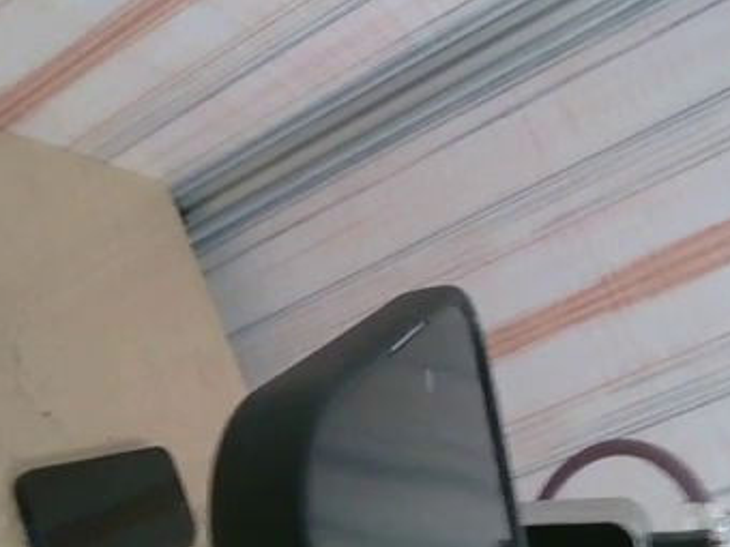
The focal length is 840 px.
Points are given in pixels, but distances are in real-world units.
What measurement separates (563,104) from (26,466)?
0.556m

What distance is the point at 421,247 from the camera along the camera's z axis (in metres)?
0.813

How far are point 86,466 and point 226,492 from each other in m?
0.480

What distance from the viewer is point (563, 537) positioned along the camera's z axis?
21.3cm

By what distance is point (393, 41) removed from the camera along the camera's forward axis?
74.8cm

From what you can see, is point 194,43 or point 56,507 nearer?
point 56,507

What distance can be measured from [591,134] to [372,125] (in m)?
0.205

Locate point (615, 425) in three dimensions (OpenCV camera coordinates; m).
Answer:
(0.223, 0.137, 0.750)

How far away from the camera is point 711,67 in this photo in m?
0.747

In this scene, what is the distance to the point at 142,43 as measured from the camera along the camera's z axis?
0.594 metres

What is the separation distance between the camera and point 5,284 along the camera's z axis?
53.7 centimetres

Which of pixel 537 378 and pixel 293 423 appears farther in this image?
pixel 537 378

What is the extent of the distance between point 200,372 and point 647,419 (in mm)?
395

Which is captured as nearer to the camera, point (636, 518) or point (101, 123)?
point (636, 518)

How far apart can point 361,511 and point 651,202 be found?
72.3 cm

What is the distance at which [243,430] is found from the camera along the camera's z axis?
77mm

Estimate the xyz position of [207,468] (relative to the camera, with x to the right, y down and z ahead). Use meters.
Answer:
(-0.126, 0.156, 0.658)

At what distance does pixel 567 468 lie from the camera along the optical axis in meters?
0.758

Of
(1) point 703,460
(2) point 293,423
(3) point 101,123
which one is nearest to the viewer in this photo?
(2) point 293,423

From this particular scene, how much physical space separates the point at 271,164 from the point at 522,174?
24.6 centimetres

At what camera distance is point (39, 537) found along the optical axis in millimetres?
453

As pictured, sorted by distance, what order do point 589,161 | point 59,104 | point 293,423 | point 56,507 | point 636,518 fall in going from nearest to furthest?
point 293,423
point 636,518
point 56,507
point 59,104
point 589,161

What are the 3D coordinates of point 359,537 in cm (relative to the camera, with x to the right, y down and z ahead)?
(-0.1, 2.6, 8.1)
